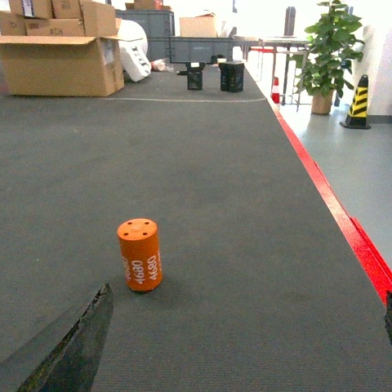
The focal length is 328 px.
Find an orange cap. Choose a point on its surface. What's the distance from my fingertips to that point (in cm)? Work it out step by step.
Where the fingertips would meet: at (245, 276), depth ≈ 10.1 cm
Orange cap: at (140, 255), depth ≈ 36.1 cm
Forward = object depth − fingertip depth = 36.1 − 10.1 = 26.0 cm
Right of the fingertips ≈ -9.3 cm
Down from the fingertips ≈ 3.6 cm
Distance = √(forward² + right² + down²) = √(26.0² + (-9.3)² + 3.6²) = 27.8 cm
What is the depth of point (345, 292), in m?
0.391
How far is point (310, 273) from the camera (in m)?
0.422
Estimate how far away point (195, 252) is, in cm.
46.0
